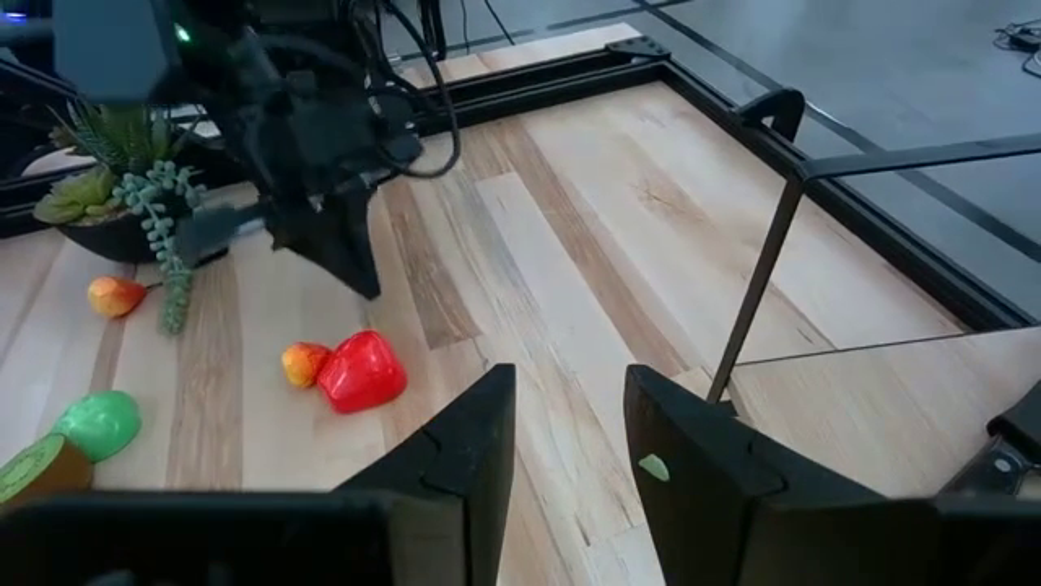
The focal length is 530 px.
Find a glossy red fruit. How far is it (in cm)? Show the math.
Position in the image: (363, 380)
Edges: (327, 396), (395, 353)
Size in pixels = √((395 − 327)² + (396 − 353)²) = 80 px
True size ≈ 5.0 cm
Distance from the camera = focal length × true size ÷ size in pixels = 530 × 5.0 ÷ 80 = 33.1 cm
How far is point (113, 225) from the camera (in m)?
0.419
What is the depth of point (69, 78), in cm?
26.7
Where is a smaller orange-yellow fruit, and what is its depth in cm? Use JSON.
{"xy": [114, 293], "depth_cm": 41.1}
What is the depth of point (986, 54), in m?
2.545
